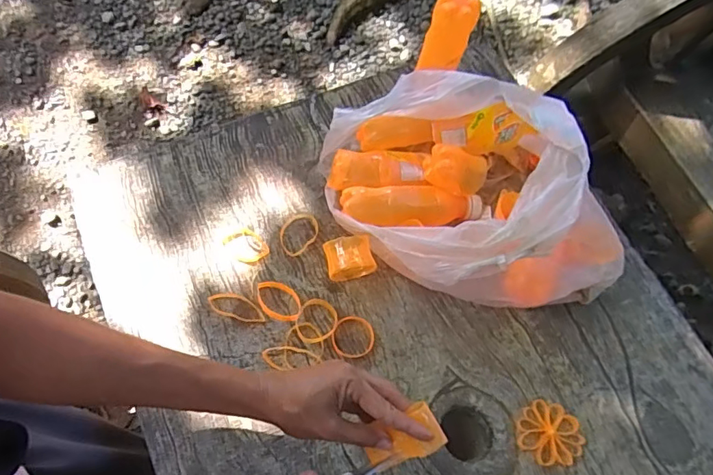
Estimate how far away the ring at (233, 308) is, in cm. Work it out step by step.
Edge pixels: (207, 300), (267, 320)
Real size ≈ 7.3 cm
Size in pixels = sqrt((267 - 207)^2 + (320 - 300)^2) = 63 px
Focal length ≈ 500 px
Distance = focal length * real size / size in pixels = 500 * 7.3 / 63 = 57.9 cm
